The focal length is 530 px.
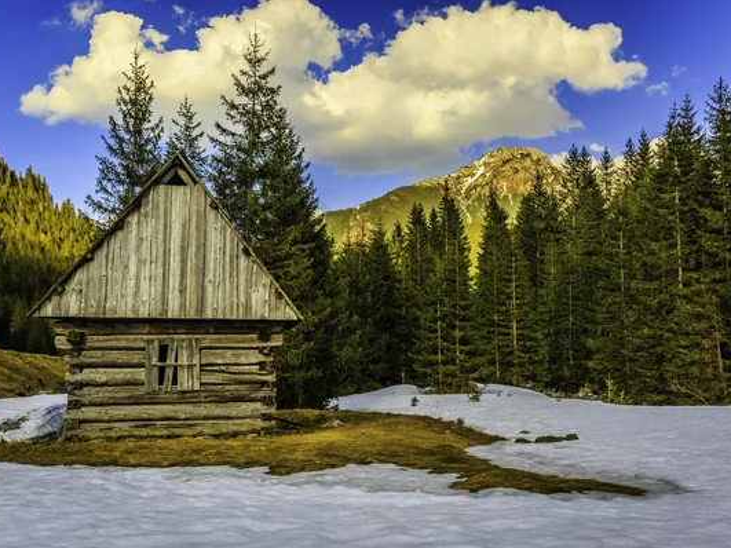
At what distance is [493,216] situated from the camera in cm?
7957

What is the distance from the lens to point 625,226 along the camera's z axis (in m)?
45.7

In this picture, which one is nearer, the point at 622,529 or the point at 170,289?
the point at 622,529

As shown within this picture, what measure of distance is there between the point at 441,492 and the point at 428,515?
1788 mm

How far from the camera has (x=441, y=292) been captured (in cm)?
4734

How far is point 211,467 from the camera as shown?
33.3ft

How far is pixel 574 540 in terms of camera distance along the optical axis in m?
4.93

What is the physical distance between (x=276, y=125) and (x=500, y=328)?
112ft

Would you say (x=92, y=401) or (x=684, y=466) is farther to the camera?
(x=92, y=401)

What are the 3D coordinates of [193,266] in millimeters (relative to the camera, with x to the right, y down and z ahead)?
(-4834, -213, 14958)

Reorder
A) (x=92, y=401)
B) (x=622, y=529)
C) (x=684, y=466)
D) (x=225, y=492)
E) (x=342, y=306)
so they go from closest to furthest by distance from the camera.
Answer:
(x=622, y=529) < (x=225, y=492) < (x=684, y=466) < (x=92, y=401) < (x=342, y=306)

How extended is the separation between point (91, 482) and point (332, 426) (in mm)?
9307

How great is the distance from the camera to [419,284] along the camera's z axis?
2449 inches

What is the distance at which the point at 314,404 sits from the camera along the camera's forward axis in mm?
25256

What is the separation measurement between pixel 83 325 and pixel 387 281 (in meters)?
43.3

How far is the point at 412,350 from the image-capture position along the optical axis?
5095cm

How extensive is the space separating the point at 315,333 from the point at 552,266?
126 ft

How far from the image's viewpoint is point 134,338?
48.2 feet

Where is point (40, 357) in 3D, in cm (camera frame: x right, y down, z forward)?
(-2951, 757, 4862)

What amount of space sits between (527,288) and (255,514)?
4882 centimetres

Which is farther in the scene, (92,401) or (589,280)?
(589,280)

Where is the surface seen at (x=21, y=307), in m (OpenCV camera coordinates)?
(-49.59, 4.86, 77.18)

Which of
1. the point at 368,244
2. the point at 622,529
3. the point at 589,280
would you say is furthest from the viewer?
the point at 368,244
